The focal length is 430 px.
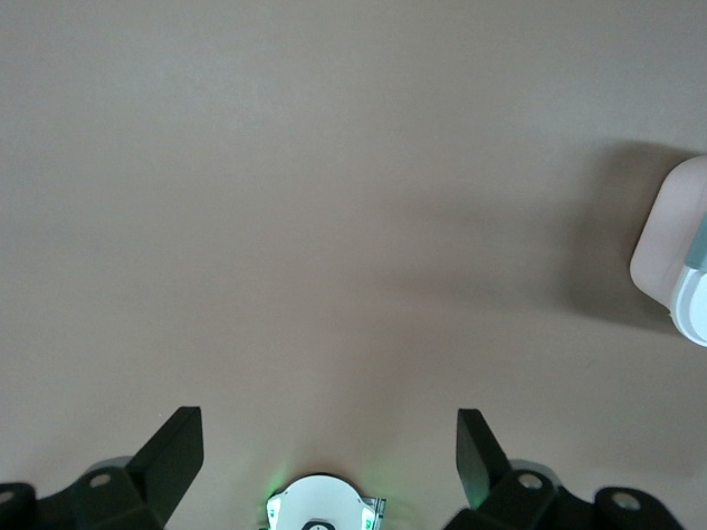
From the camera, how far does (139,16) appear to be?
546 mm

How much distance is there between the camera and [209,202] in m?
0.610

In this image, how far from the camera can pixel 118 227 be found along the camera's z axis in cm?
62.2

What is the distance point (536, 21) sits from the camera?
0.538m

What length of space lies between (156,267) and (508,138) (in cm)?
53.1

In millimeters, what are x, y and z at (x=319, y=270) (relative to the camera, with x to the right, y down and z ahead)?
(-49, 8, 635)

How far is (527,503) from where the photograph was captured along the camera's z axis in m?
0.095

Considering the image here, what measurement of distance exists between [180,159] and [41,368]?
41.9 centimetres

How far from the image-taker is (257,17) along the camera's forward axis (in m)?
0.543

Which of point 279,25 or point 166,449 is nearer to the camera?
point 166,449

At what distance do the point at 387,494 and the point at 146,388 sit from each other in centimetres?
44.5

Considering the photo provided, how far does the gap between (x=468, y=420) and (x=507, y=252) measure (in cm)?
52.2

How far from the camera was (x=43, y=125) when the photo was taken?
0.585 metres

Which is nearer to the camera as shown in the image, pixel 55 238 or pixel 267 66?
pixel 267 66

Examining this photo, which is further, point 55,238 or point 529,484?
point 55,238

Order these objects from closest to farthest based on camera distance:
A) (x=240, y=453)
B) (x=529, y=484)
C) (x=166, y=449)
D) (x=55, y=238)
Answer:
(x=529, y=484)
(x=166, y=449)
(x=55, y=238)
(x=240, y=453)

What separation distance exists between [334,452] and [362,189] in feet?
1.449

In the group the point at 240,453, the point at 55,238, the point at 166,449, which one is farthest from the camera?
the point at 240,453

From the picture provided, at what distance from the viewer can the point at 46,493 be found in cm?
76.1

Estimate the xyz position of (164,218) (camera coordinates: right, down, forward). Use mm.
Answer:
(-269, -67, 617)

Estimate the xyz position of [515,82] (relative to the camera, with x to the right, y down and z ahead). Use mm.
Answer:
(210, -237, 558)

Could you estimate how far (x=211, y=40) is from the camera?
1.810ft

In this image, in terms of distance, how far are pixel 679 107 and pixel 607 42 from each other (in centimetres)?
13.3
